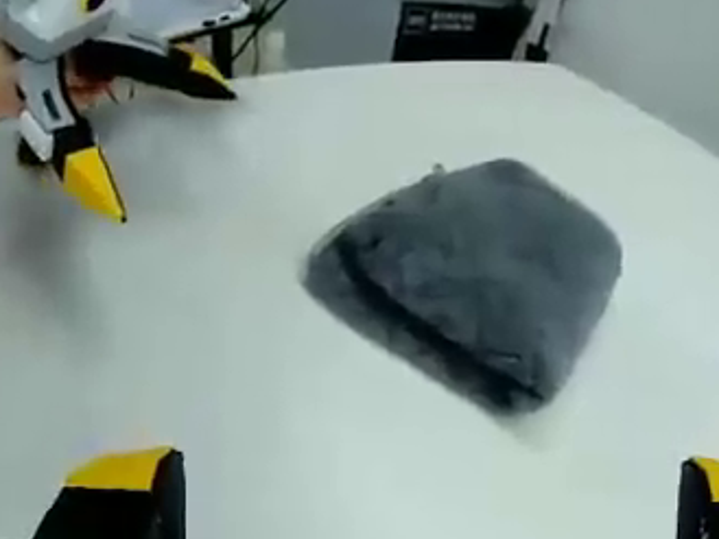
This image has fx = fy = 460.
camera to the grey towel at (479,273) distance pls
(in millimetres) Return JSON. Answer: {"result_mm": 289}
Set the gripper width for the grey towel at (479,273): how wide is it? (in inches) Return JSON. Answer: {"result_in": 6.6}
